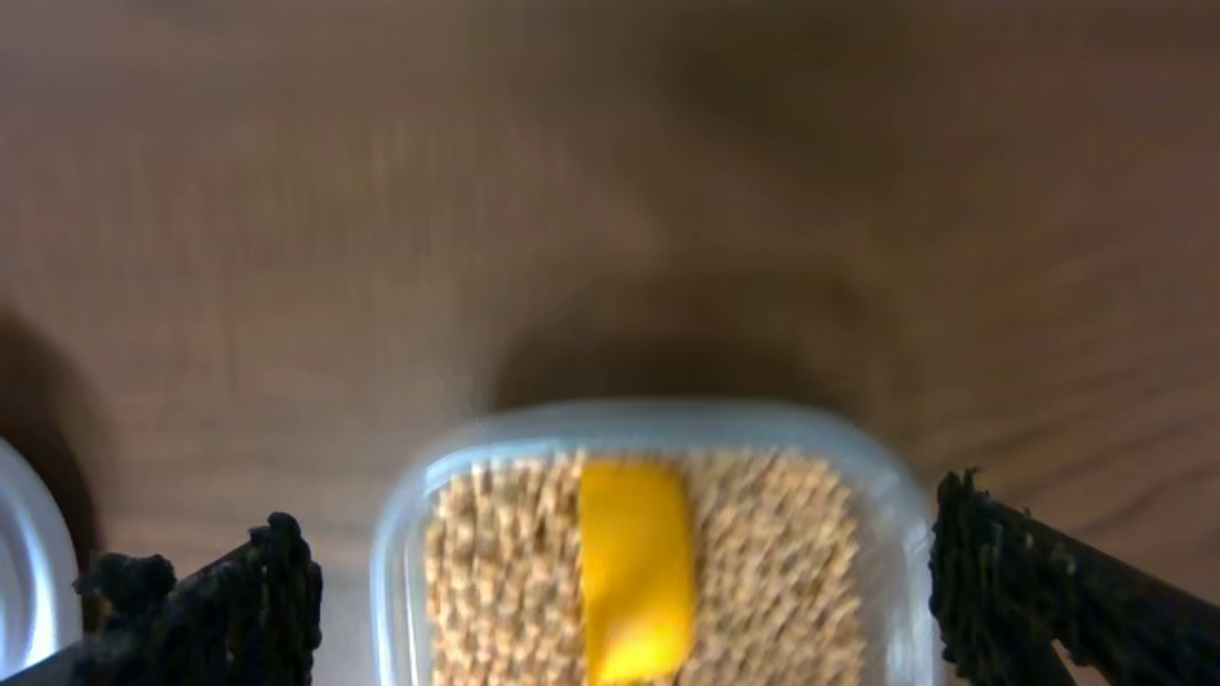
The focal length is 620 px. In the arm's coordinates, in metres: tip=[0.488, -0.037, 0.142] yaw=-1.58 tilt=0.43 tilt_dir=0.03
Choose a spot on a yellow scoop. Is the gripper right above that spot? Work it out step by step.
Yellow scoop: pixel (633, 561)
Spot straight below the gripper: (611, 458)
Gap right in the picture ≈ 0.006 m
Gap up in the picture ≈ -0.024 m
Picture right, in the arm's axes = (cos(yaw), sin(yaw)) = (cos(-1.58), sin(-1.58)) = (-0.009, -1.000)
Picture up, in the arm's axes = (-sin(yaw), cos(yaw)) = (1.000, -0.009)
Move = gap right × picture right + gap up × picture up = 0.006 × (-0.009, -1.000) + (-0.024) × (1.000, -0.009) = (-0.024, -0.006) m
Goal = tip + move = (0.488, -0.037) + (-0.024, -0.006) = (0.464, -0.043) m
Length of the move = √((-0.024)² + (-0.006)²) = 0.025 m
Lined up (within 0.02 m)? 0.025 ≥ 0.02, so no
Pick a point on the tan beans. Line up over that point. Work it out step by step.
Tan beans: pixel (498, 574)
Spot straight below the gripper: (611, 458)
Gap right in the picture ≈ -0.035 m
Gap up in the picture ≈ -0.036 m
Picture right, in the arm's axes = (cos(yaw), sin(yaw)) = (cos(-1.58), sin(-1.58)) = (-0.009, -1.000)
Picture up, in the arm's axes = (-sin(yaw), cos(yaw)) = (1.000, -0.009)
Move = gap right × picture right + gap up × picture up = -0.035 × (-0.009, -1.000) + (-0.036) × (1.000, -0.009) = (-0.036, 0.035) m
Goal = tip + move = (0.488, -0.037) + (-0.036, 0.035) = (0.452, -0.002) m
Length of the move = √((-0.036)² + 0.035²) = 0.050 m
Already lined up (within 0.02 m)? 0.050 ≥ 0.02, so no
